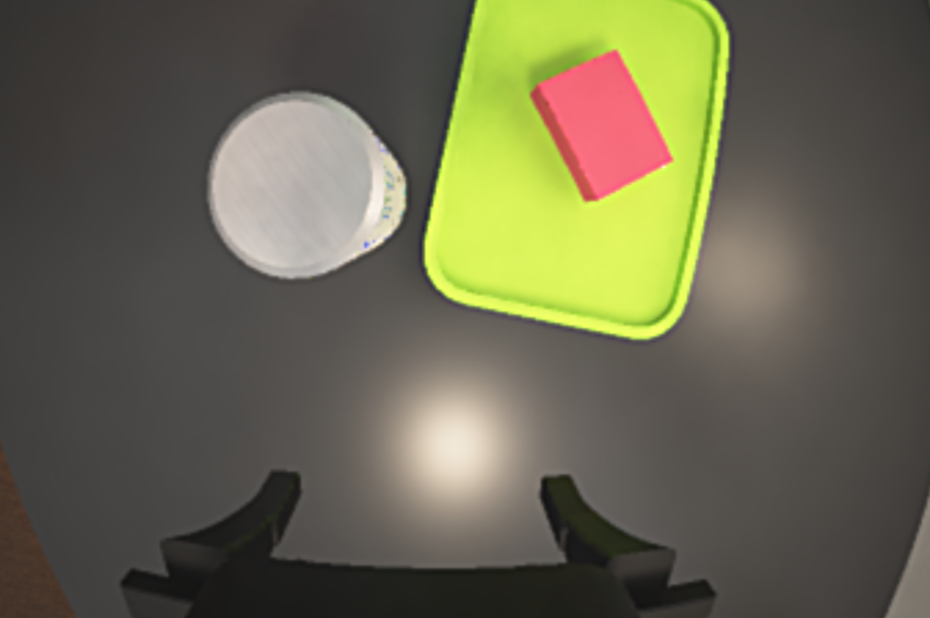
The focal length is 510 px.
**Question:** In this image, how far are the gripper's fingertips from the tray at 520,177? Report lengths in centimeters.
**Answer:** 20.4cm

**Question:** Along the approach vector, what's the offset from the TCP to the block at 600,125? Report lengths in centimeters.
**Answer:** 14.9cm

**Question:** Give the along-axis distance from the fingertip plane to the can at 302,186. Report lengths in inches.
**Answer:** 2.3in

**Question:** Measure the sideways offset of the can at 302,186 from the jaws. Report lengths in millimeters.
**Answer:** 41mm to the left

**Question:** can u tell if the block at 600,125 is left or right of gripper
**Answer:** right

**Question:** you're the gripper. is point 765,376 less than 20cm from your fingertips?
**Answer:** no

